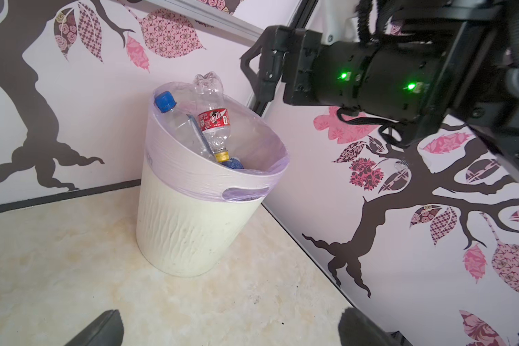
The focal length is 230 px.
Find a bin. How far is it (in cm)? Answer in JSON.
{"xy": [199, 200], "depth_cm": 37.0}
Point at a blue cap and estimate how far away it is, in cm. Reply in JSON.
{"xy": [164, 100], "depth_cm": 38.5}
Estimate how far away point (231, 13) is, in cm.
54.8
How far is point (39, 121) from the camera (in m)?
0.45
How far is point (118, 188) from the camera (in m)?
0.63
